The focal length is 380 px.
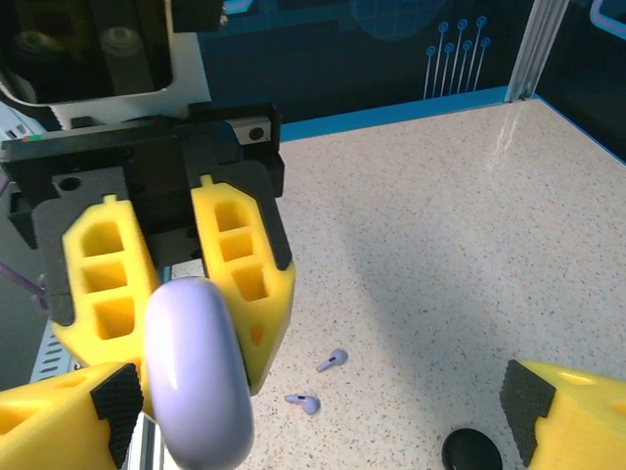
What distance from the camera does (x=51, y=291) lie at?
10.1 centimetres

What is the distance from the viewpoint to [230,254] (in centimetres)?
12.0

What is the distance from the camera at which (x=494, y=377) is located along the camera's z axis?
387 millimetres

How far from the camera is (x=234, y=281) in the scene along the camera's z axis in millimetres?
114

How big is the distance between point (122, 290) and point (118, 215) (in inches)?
0.88

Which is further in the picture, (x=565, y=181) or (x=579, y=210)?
(x=565, y=181)

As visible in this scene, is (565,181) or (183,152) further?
(565,181)

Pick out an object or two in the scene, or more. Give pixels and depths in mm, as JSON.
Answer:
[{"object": "lilac case", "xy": [196, 387], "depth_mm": 80}, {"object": "black case", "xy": [472, 451], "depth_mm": 328}]

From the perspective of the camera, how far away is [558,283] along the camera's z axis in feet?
1.501

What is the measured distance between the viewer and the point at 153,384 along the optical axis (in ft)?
0.271

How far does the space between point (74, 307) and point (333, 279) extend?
0.393 m

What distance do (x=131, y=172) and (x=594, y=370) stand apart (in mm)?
457

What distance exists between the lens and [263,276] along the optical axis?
0.118 metres

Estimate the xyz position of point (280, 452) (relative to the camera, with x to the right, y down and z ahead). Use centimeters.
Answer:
(-3.2, 19.8, 35.2)

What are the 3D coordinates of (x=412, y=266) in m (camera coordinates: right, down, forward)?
(0.125, 0.036, 0.489)

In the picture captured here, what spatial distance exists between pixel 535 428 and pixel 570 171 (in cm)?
64.0

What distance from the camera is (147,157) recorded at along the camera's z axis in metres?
0.132
